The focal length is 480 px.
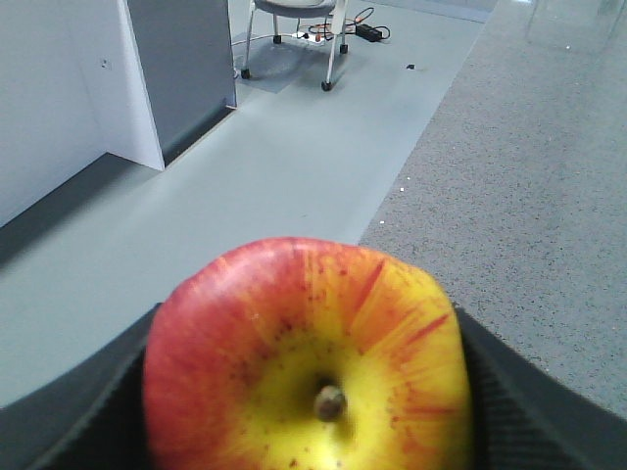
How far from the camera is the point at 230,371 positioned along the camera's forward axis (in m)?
0.087

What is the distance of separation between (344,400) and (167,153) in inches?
86.10

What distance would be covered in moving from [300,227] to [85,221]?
83.5 cm

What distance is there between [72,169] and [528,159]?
6.188 feet

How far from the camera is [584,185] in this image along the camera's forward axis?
2.569 ft

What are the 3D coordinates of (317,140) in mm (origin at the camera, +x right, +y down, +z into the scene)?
(28, -385, 2353)

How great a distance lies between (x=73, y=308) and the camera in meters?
1.592

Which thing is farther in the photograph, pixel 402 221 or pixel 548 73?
pixel 548 73

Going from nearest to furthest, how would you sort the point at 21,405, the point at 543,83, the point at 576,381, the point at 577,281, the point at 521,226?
the point at 21,405, the point at 576,381, the point at 577,281, the point at 521,226, the point at 543,83

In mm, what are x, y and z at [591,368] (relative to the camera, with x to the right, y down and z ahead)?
(308, 165, 537)

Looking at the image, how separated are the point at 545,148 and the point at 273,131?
1.684m

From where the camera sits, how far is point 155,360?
88mm

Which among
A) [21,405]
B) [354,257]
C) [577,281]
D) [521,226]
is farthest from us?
[521,226]

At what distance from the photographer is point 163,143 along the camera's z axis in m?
2.102

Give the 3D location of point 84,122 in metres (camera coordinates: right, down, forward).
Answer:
(-0.967, -0.412, 2.073)

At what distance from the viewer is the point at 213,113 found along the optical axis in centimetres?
239.2

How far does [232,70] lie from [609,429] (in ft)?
8.298

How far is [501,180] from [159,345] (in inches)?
30.69

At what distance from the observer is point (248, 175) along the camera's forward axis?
213.5 cm

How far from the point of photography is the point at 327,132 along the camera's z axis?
94.71 inches

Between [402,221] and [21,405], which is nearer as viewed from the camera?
[21,405]

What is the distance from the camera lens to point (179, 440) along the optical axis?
85mm
